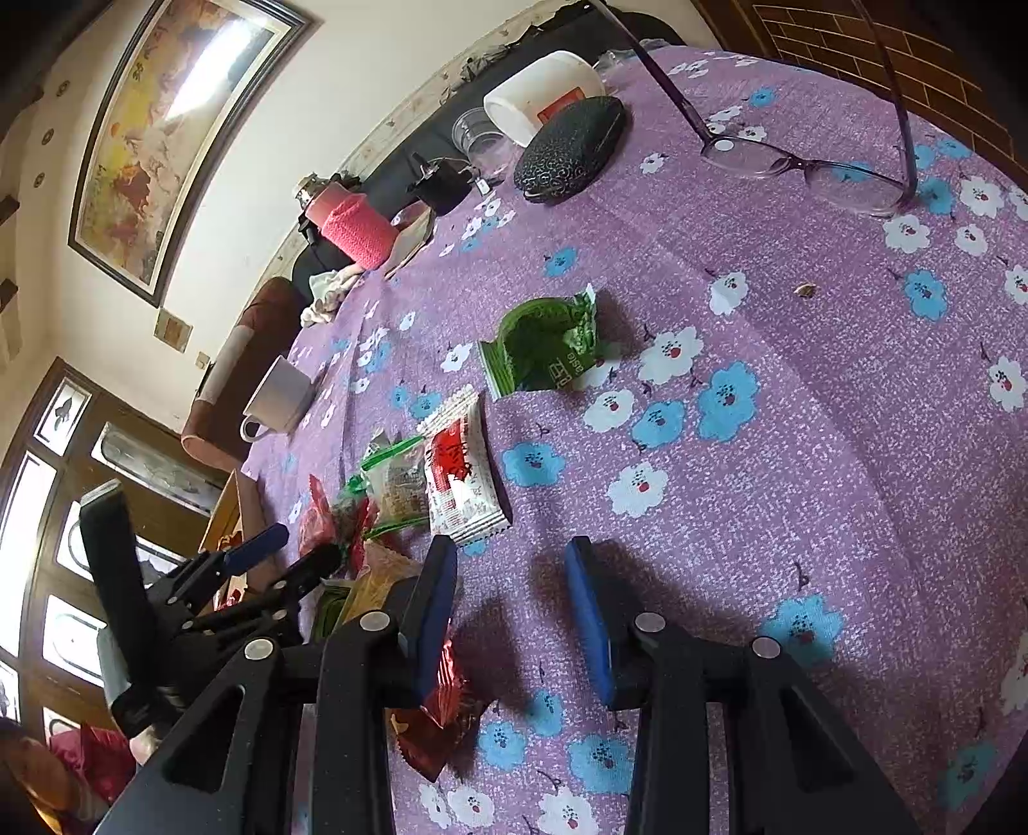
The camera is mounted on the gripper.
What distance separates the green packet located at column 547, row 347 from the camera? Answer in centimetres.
15.6
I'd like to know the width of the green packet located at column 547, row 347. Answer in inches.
1.9
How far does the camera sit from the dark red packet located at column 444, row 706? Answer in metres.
0.112
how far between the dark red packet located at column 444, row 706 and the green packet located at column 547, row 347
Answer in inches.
5.6
